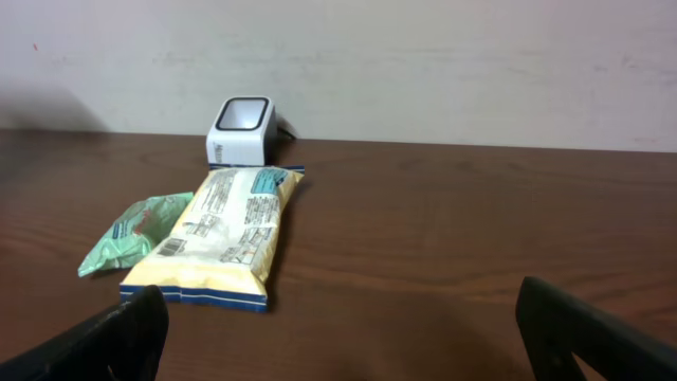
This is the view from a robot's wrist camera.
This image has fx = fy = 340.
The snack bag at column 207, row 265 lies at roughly 29.6 cm from the camera.
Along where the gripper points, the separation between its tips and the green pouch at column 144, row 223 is 23.1 cm.
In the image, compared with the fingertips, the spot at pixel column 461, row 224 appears higher.
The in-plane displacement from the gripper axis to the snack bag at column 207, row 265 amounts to 11.1 cm to the left and 11.1 cm down.
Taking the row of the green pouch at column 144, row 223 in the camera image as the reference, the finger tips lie below it.
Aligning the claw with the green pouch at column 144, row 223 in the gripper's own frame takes 19.8 cm to the left and 10.7 cm down.
